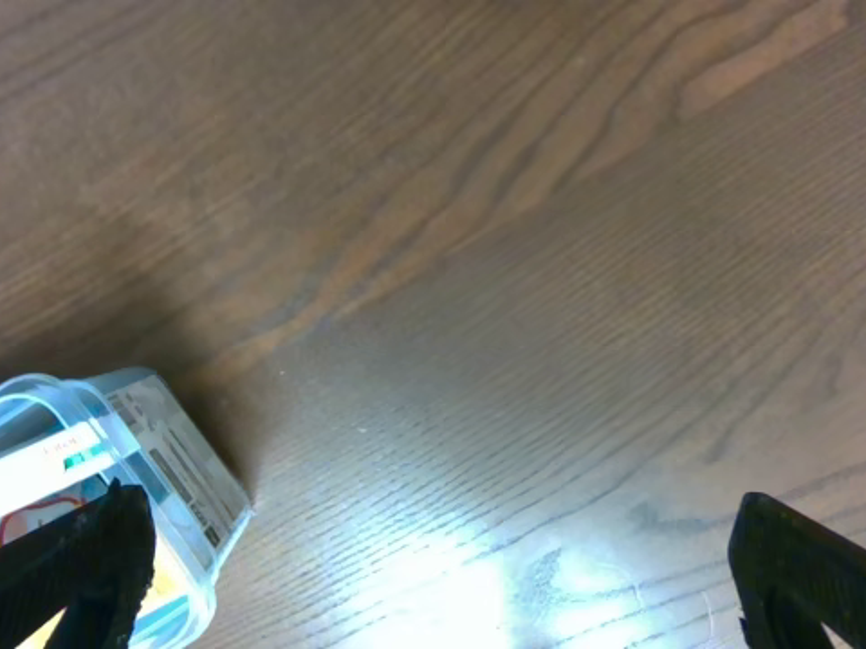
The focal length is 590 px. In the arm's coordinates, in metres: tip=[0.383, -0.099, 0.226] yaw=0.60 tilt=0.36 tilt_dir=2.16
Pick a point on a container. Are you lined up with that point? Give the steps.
Container: at (118, 404)
Spot straight below the gripper: (440, 356)
Gap right in the picture ≈ -0.153 m
Gap up in the picture ≈ -0.018 m
Picture right, in the arm's axes = (cos(yaw), sin(yaw)) = (cos(0.60), sin(0.60)) = (0.825, 0.565)
Picture up, in the arm's axes = (-sin(yaw), cos(yaw)) = (-0.565, 0.825)
Move = gap right × picture right + gap up × picture up = -0.153 × (0.825, 0.565) + (-0.018) × (-0.565, 0.825) = (-0.116, -0.101) m
Goal = tip + move = (0.383, -0.099) + (-0.116, -0.101) = (0.267, -0.200) m
Distance to move = √((-0.116)² + (-0.101)²) = 0.154 m
Lined up (within 0.02 m)? 0.154 ≥ 0.02, so no
